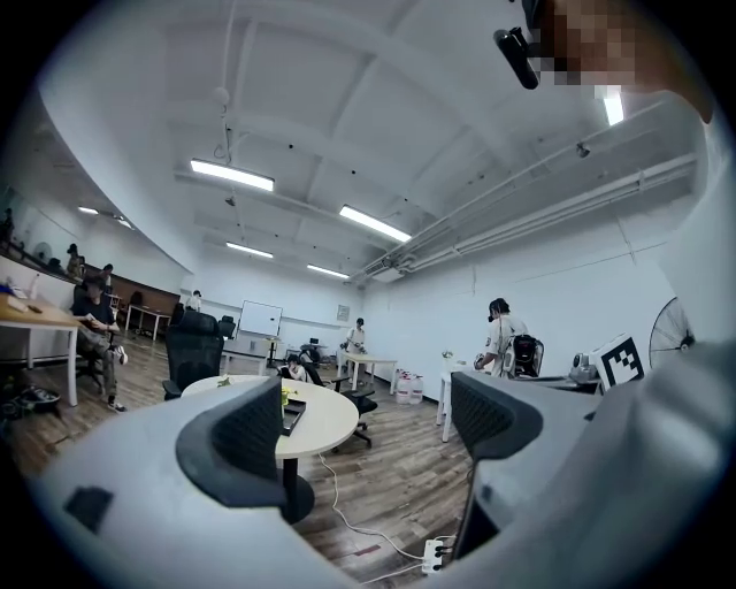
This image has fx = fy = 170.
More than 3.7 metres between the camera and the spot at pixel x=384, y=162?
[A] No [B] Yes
A
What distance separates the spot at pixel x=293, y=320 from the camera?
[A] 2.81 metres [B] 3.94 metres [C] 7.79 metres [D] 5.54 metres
D
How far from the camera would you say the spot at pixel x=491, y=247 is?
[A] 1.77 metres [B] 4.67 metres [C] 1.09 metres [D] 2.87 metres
D
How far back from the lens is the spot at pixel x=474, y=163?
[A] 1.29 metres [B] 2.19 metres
B
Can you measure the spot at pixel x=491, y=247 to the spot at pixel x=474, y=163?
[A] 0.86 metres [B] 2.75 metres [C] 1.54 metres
C
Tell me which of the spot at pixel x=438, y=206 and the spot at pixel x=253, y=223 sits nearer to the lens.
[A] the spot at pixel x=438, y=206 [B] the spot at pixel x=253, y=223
A
